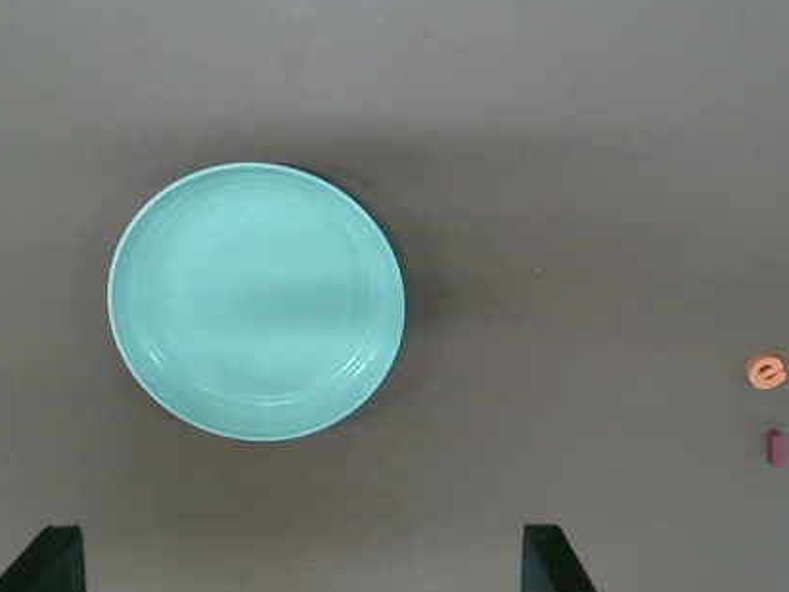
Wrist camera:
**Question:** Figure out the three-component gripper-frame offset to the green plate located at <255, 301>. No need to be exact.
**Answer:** 57 mm left, then 4 mm up, then 349 mm forward

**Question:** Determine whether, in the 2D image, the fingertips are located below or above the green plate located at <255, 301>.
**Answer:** below

